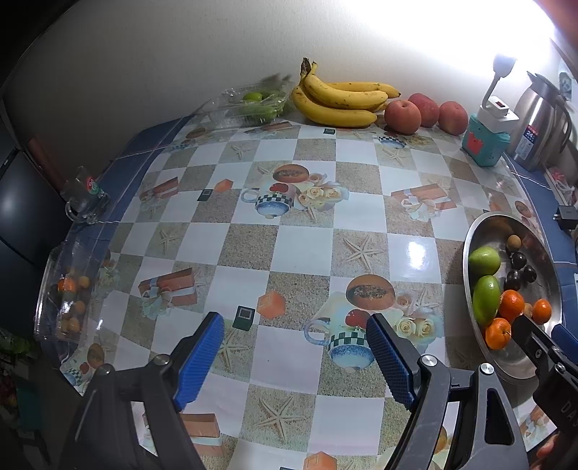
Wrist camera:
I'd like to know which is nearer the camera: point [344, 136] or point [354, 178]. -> Point [354, 178].
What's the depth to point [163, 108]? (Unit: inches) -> Roughly 18.6 in.
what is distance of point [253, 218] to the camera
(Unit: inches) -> Roughly 11.1 in.
